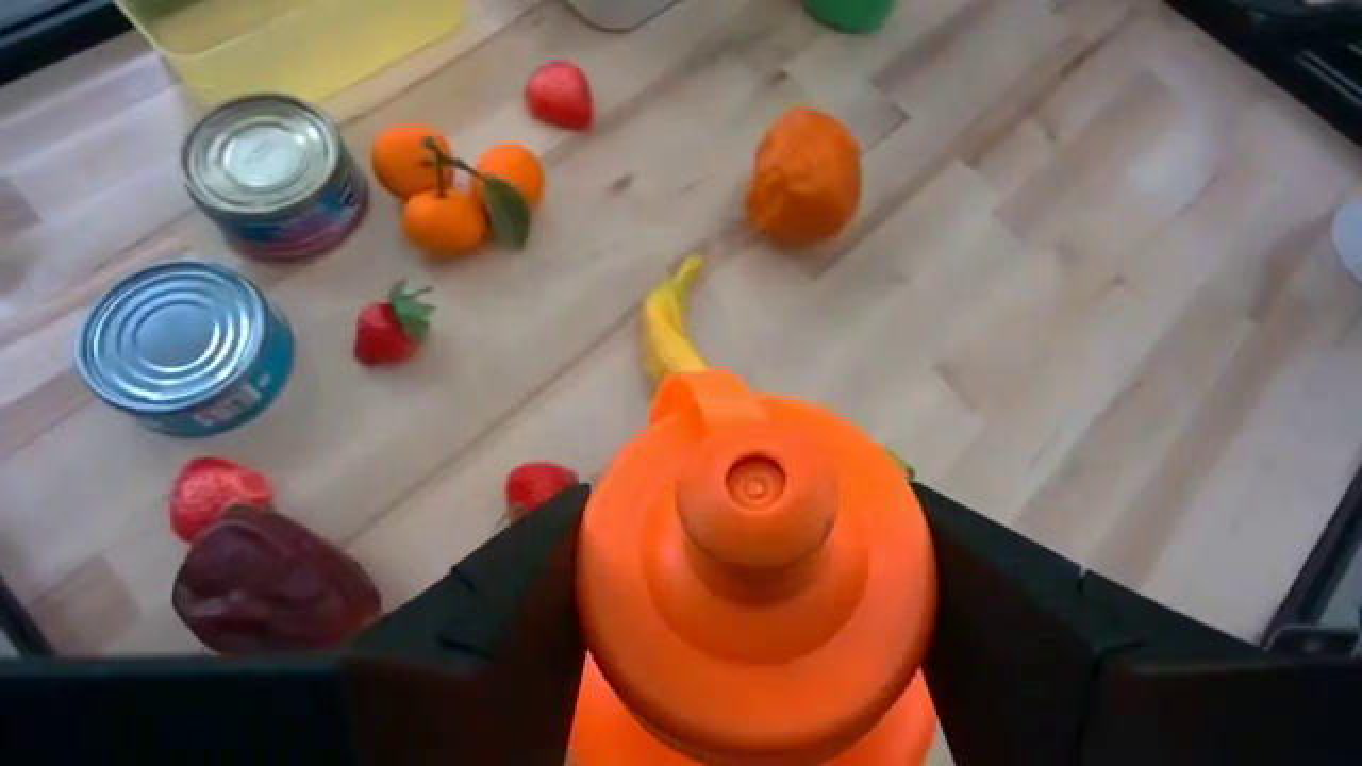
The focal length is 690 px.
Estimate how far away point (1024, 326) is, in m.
0.43
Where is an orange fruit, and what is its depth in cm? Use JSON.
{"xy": [405, 171], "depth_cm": 37.8}
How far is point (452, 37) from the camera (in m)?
0.45
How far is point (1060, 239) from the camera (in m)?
0.46
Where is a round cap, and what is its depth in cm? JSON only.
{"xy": [758, 571], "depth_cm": 7.3}
